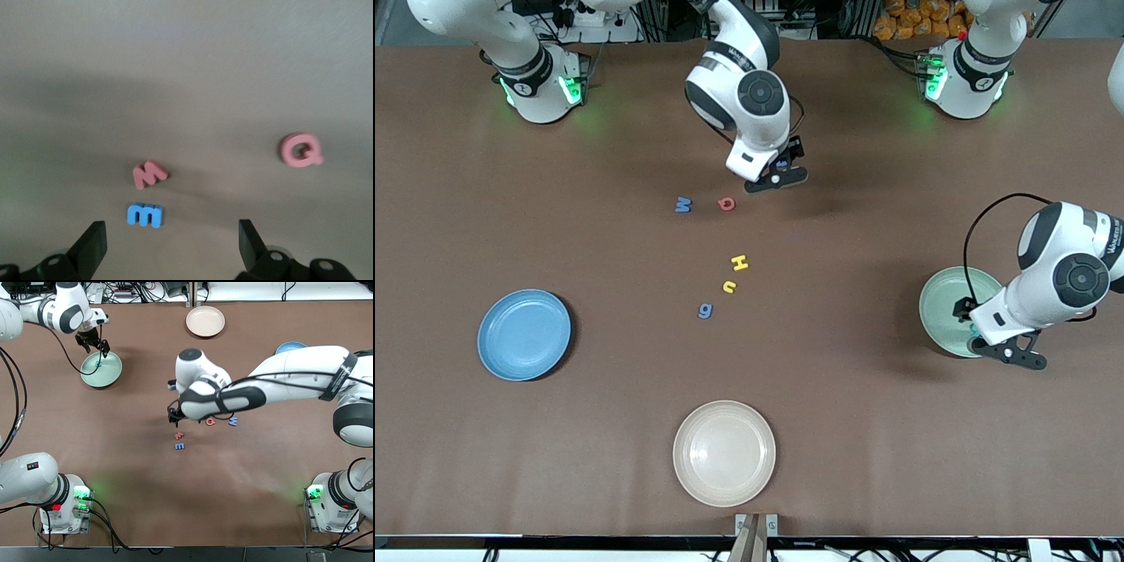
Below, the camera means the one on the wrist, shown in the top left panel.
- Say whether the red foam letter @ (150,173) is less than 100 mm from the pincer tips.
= Yep
